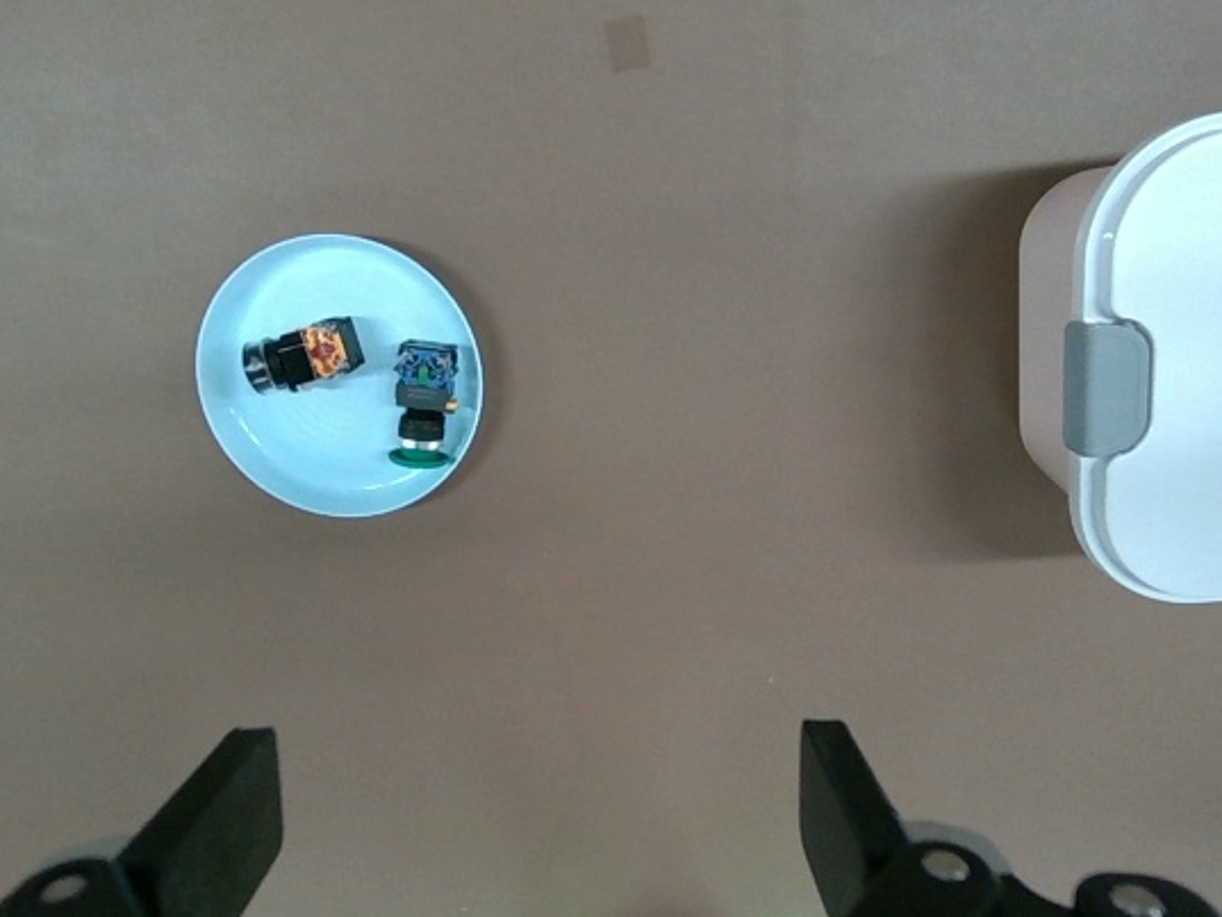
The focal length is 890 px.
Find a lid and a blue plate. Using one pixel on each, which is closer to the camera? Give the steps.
Lid: at (1193, 433), depth ≈ 41.0 cm
Blue plate: at (312, 449), depth ≈ 58.7 cm
Comparison: 41.0 < 58.7
Answer: lid
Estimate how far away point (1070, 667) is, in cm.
60.9
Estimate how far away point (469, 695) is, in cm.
62.9
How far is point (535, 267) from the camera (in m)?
0.558
